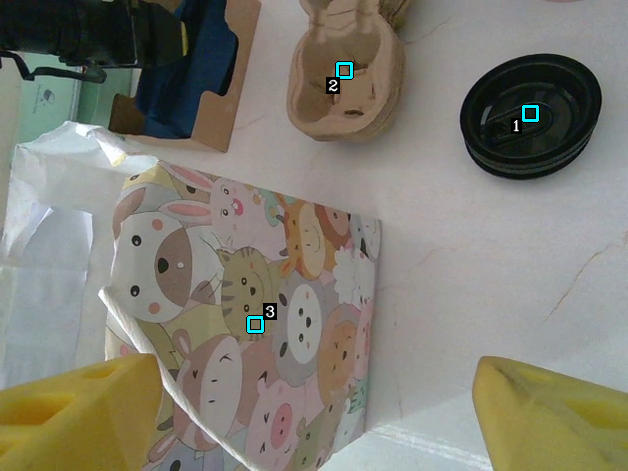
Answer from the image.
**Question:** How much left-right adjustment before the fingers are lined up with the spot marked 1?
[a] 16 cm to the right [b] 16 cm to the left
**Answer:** a

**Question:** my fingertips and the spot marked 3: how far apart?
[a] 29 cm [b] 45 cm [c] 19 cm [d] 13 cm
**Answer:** d

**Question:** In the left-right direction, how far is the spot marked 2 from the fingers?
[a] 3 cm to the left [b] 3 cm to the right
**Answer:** b

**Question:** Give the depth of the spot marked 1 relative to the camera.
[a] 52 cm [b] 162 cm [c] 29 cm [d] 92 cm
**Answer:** c

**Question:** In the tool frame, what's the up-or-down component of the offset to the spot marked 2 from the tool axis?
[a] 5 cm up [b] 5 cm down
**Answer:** a

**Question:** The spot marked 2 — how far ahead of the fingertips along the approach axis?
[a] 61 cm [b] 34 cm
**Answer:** b

